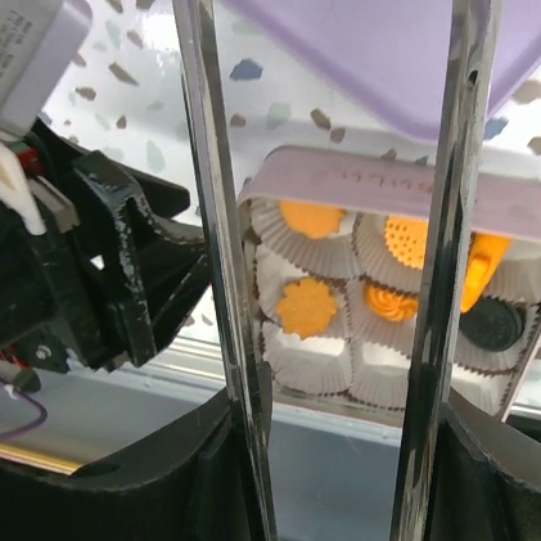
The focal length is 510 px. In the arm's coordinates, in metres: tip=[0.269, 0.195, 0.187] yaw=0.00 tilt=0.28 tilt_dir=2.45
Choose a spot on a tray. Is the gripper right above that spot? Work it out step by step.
Tray: at (381, 49)
Going straight down, the gripper lands at: (413, 145)
Offset right in the picture ≈ -0.020 m
Offset up in the picture ≈ 0.050 m
Picture right, in the arm's axes = (cos(yaw), sin(yaw)) = (cos(0.00), sin(0.00)) = (1.000, 0.000)
Picture up, in the arm's axes = (-sin(yaw), cos(yaw)) = (0.000, 1.000)
Move = offset right · picture right + offset up · picture up = -0.020 · (1.000, 0.000) + 0.050 · (0.000, 1.000) = (-0.020, 0.050) m
New position = tip + move = (0.269, 0.195) + (-0.020, 0.050) = (0.249, 0.245) m
Distance to move = √((-0.020)² + 0.050²) = 0.054 m
Lined up (within 0.02 m)? 0.054 ≥ 0.02, so no
